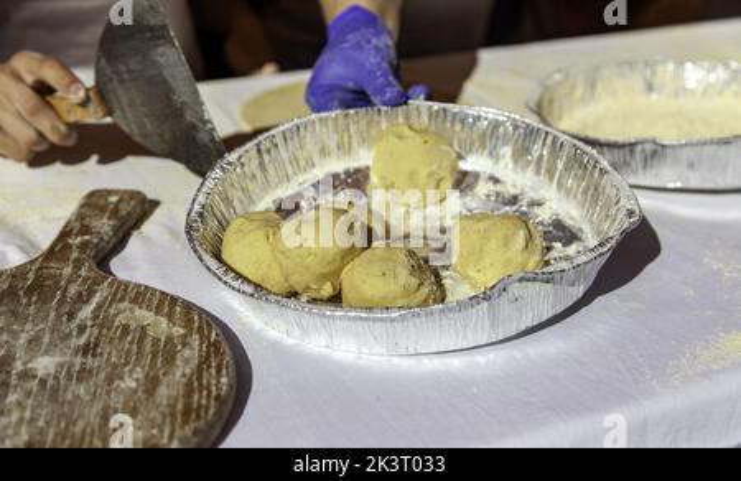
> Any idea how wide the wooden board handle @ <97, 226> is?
4.0 centimetres.
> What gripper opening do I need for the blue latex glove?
9.3 centimetres.
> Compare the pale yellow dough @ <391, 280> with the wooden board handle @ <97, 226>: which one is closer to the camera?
The pale yellow dough.
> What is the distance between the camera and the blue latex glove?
100.8 centimetres.
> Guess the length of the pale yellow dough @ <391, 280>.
6.2 centimetres.
